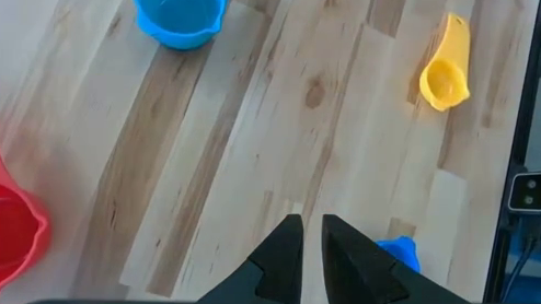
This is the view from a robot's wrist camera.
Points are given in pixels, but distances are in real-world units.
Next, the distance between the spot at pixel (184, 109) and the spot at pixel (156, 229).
109 mm.

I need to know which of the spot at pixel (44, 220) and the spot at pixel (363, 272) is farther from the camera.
The spot at pixel (44, 220).

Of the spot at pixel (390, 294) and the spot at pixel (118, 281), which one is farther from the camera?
The spot at pixel (118, 281).

